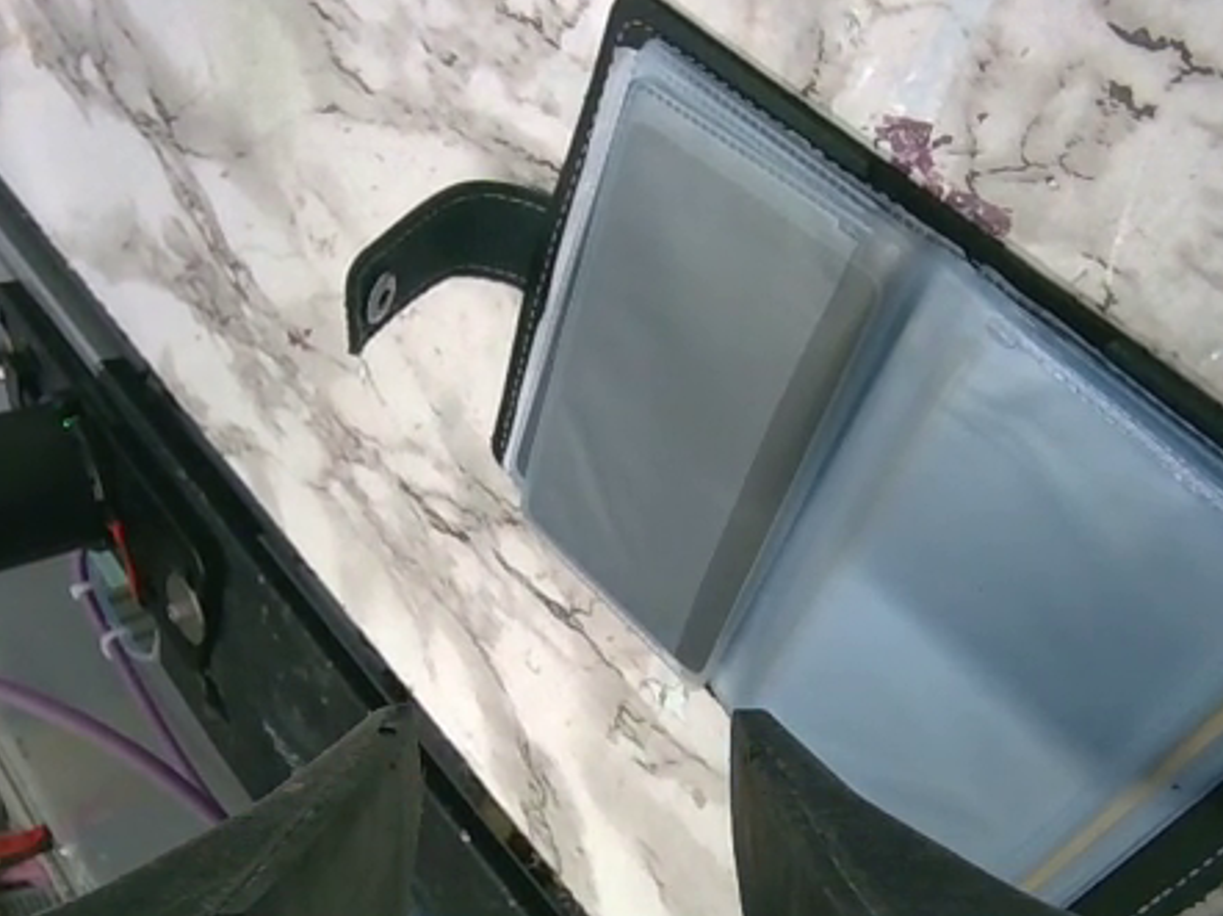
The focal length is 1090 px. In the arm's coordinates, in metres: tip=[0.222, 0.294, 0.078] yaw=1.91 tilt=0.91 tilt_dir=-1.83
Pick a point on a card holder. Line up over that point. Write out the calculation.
Card holder: pixel (872, 477)
Where the gripper would land: (813, 615)
Error right in the image ≈ 0.009 m
Error up in the image ≈ 0.026 m
Image right, in the arm's axes = (cos(yaw), sin(yaw)) = (cos(1.91), sin(1.91)) = (-0.333, 0.943)
Image up, in the arm's axes = (-sin(yaw), cos(yaw)) = (-0.943, -0.333)
Move = error right * image right + error up * image up = 0.009 * (-0.333, 0.943) + 0.026 * (-0.943, -0.333) = (-0.028, 0.000) m
New position = tip + move = (0.222, 0.294) + (-0.028, 0.000) = (0.194, 0.294) m
Distance to move = sqrt((-0.028)^2 + 0.000^2) = 0.028 m
Lined up already (within 0.02 m)? 0.028 >= 0.02, so no
